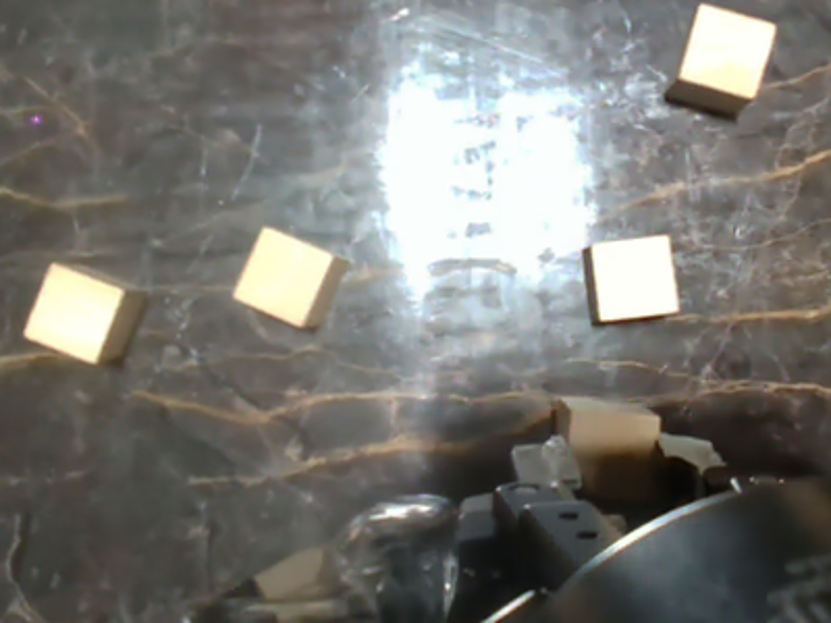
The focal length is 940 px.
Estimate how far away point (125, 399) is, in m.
0.253
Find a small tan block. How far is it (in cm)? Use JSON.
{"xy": [732, 38], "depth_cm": 23.4}
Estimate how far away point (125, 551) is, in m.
0.252
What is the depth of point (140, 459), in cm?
25.3
